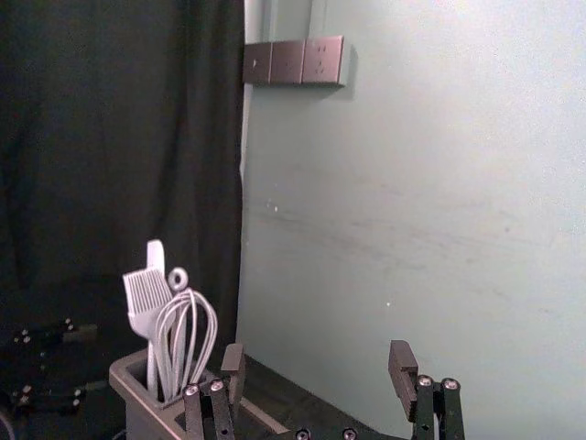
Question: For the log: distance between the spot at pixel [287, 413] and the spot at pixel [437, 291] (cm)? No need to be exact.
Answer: 38 cm

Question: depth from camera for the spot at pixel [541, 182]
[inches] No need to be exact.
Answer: 23 in

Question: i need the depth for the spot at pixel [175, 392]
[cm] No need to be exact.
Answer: 29 cm

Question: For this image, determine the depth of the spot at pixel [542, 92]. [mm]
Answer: 557 mm

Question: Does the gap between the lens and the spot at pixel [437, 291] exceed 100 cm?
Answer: no

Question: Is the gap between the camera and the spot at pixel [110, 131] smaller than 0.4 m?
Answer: no

